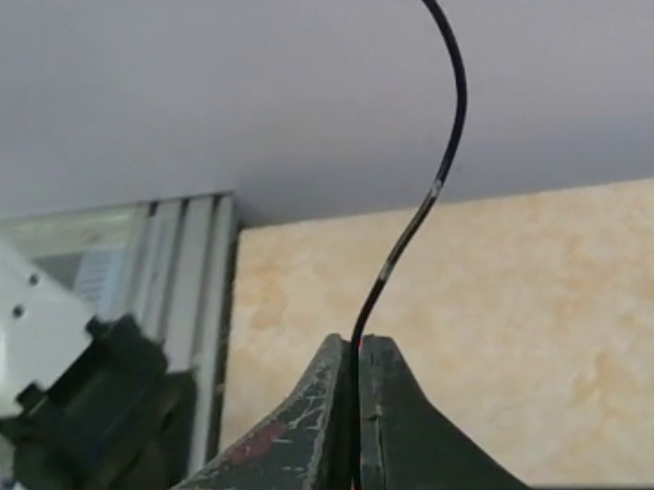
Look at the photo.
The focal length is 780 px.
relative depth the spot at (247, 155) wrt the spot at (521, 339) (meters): 0.149
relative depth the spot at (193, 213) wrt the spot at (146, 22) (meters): 0.100
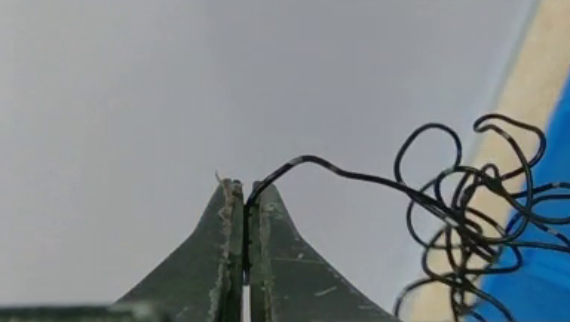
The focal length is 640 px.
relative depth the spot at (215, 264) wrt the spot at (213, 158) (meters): -0.628
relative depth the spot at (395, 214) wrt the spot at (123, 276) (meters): 0.142
